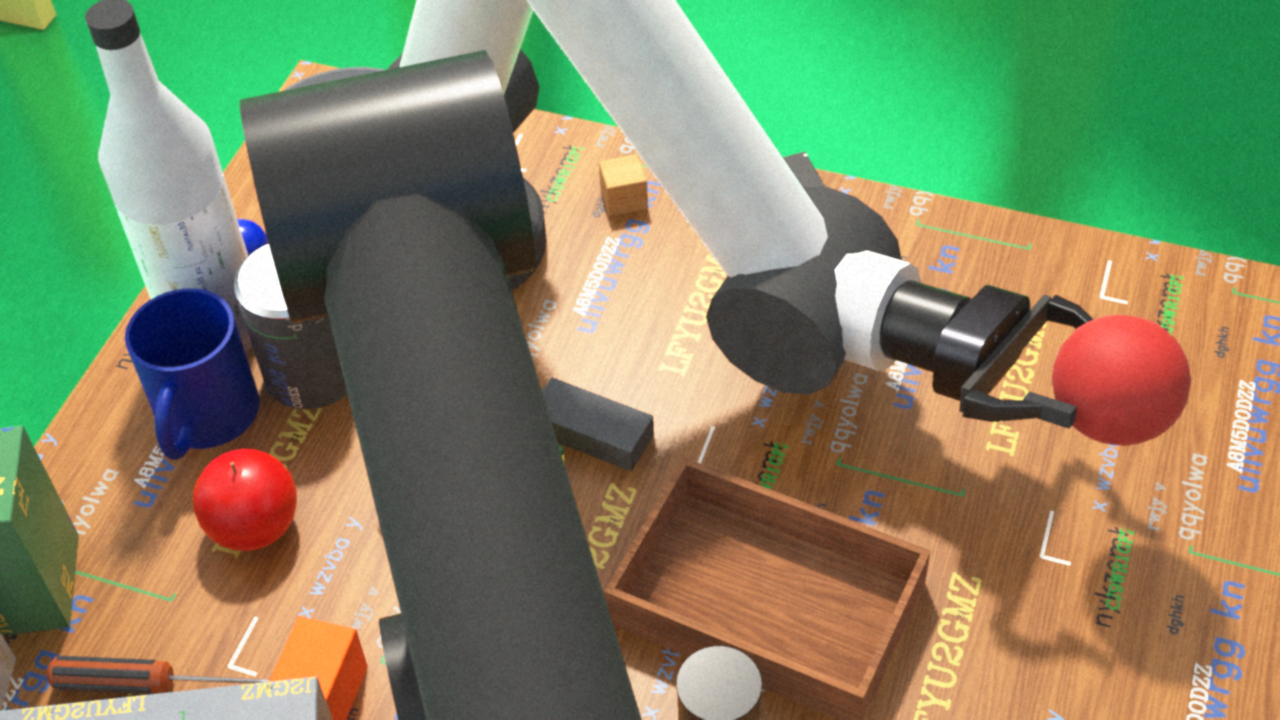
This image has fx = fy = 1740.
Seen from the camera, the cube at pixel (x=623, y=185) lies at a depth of 135.7 centimetres.
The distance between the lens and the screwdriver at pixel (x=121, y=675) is 110.8 centimetres.
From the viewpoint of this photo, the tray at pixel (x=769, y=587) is 115.4 centimetres away.
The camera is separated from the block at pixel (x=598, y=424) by 122.0 centimetres.
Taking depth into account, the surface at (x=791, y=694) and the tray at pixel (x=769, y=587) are 8.2 centimetres apart.
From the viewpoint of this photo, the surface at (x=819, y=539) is 116.7 centimetres away.
